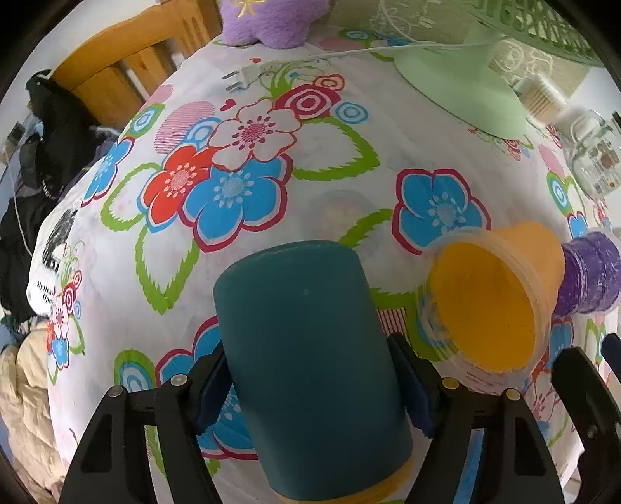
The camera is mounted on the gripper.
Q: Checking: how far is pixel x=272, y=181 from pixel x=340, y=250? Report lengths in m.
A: 0.082 meters
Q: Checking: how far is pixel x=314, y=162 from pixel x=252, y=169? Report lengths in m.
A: 0.042 meters
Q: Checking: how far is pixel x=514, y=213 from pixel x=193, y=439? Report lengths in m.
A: 0.236 meters
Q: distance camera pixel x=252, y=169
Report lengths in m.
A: 0.146 meters
